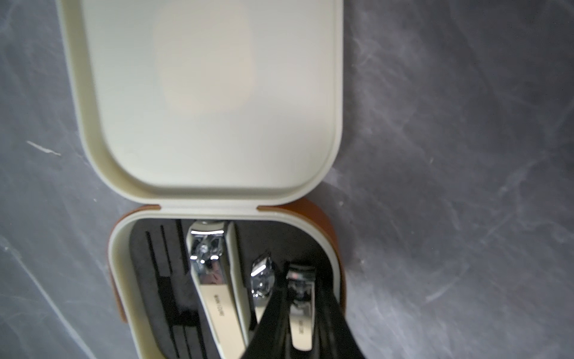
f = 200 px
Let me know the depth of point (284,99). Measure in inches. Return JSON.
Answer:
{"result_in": 3.2}
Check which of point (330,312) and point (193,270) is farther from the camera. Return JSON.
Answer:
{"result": "point (193,270)"}
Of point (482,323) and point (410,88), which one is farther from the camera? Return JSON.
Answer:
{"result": "point (482,323)"}
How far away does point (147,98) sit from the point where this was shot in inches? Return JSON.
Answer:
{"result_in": 3.3}
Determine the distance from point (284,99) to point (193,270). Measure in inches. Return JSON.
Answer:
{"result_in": 3.1}
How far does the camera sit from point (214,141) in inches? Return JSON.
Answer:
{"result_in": 3.4}
